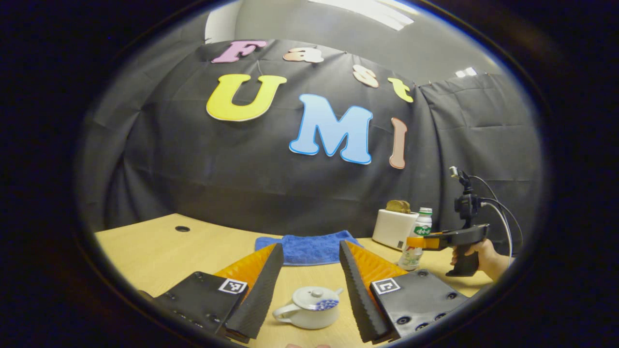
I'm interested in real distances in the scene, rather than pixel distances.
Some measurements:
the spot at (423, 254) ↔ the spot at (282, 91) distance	102 cm.
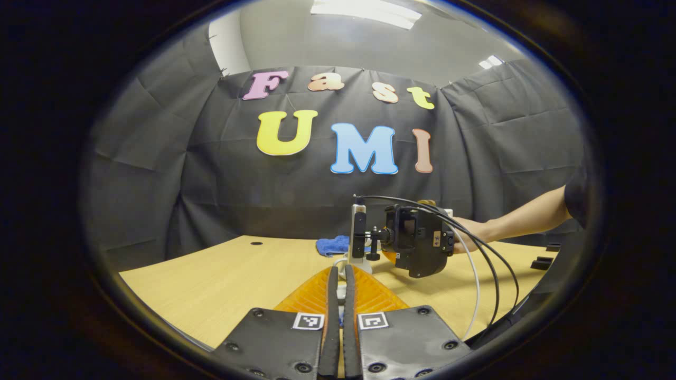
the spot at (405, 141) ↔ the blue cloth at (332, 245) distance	82 cm.
